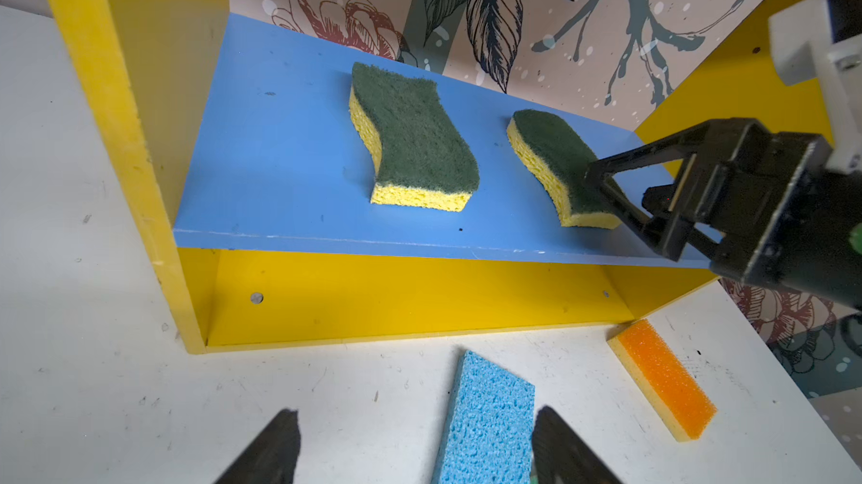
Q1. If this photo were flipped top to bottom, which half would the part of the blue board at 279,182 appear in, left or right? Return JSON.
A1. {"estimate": "left"}

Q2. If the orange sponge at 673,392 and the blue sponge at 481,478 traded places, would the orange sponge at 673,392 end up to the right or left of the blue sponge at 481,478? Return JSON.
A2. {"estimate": "left"}

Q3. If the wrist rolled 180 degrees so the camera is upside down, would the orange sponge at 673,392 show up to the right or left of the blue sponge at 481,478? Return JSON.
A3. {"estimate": "left"}

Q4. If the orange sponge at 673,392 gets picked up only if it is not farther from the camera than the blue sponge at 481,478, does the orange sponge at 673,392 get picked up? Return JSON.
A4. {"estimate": "no"}

